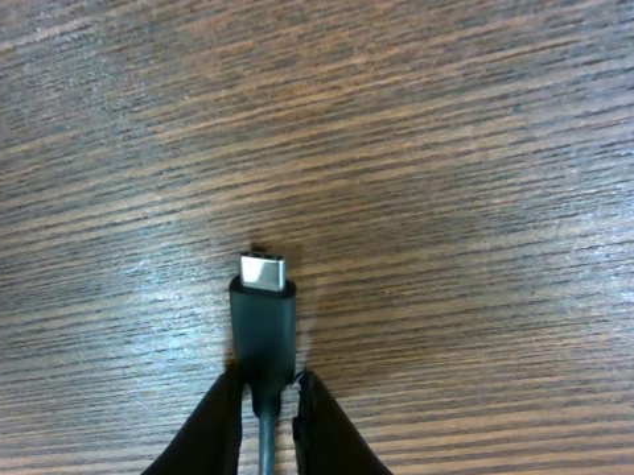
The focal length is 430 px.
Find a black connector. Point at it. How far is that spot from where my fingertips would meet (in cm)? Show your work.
Where the fingertips would meet: at (269, 393), depth ~ 9.5 cm
Black connector: at (262, 288), depth ~ 8.0 cm
Forward = object depth - fingertip depth = 8.0 - 9.5 = -1.5 cm
Right of the fingertips ~ -0.1 cm
Down from the fingertips ~ -2.5 cm
Straight-line distance = sqrt(forward**2 + right**2 + down**2) = sqrt((-1.5)**2 + (-0.1)**2 + (-2.5)**2) = 2.9 cm
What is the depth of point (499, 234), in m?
0.073
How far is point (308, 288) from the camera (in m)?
0.082
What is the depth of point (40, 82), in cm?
6.7
